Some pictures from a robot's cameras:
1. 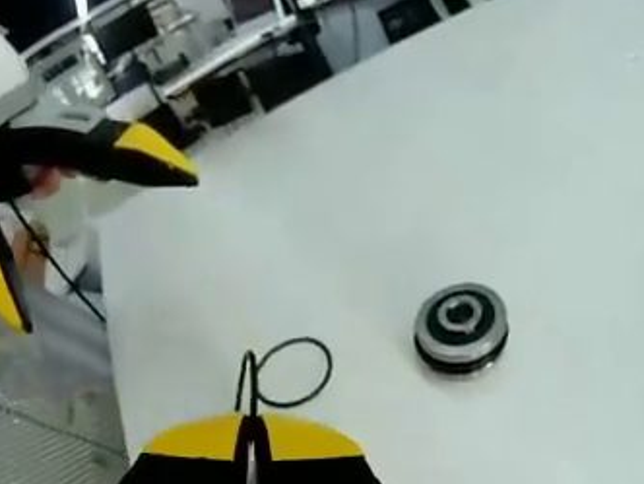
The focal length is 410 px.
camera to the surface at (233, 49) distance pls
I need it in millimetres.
About 602 millimetres.
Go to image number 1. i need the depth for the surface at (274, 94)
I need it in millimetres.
The camera is 2417 millimetres from the surface at (274, 94).
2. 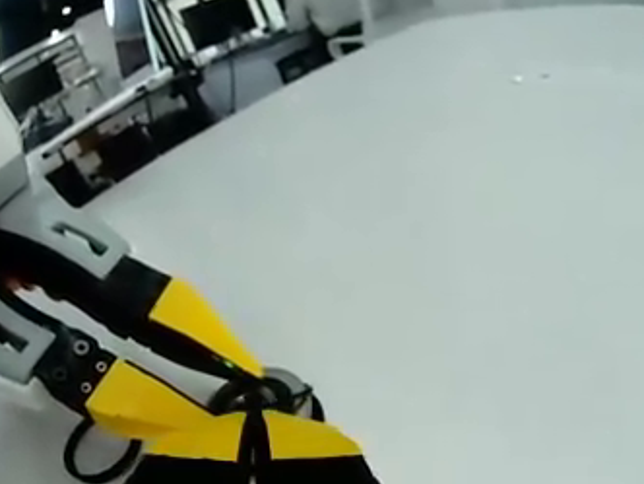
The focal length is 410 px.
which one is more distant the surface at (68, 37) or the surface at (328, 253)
The surface at (68, 37) is further away.
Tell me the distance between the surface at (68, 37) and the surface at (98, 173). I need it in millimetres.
roughly 2257 millimetres
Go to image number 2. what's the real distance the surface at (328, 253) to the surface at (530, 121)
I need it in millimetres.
About 210 millimetres, straight-line.
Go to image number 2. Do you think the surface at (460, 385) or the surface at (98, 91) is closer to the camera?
The surface at (460, 385).
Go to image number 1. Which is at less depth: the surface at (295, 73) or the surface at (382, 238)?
The surface at (382, 238) is closer to the camera.
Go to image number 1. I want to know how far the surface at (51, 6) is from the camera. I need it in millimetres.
Its depth is about 3239 millimetres.
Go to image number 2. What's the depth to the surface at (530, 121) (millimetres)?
Its depth is about 302 millimetres.
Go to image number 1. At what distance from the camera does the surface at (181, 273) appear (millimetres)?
Roughly 321 millimetres.
